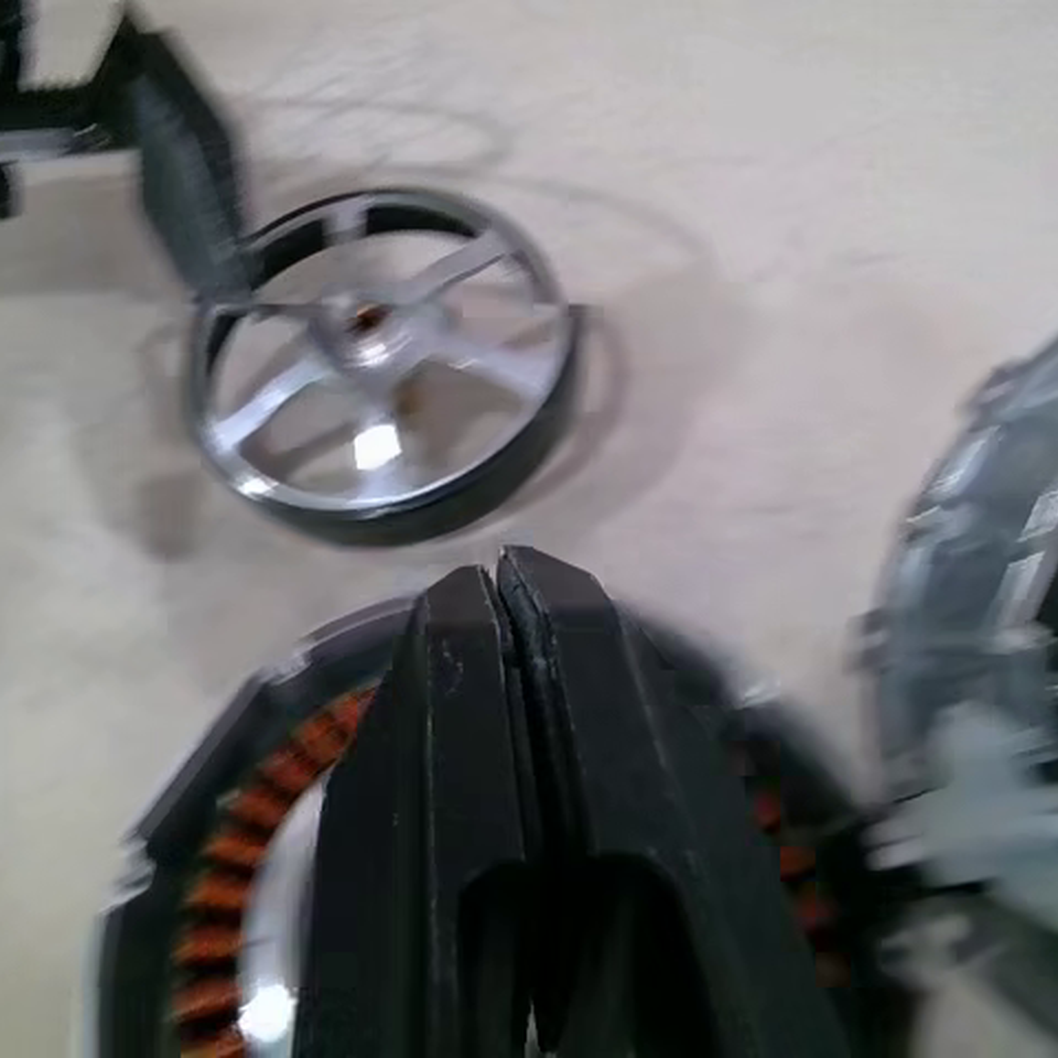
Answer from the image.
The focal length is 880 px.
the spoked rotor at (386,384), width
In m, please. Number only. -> 0.083
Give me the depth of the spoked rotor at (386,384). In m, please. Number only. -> 0.172
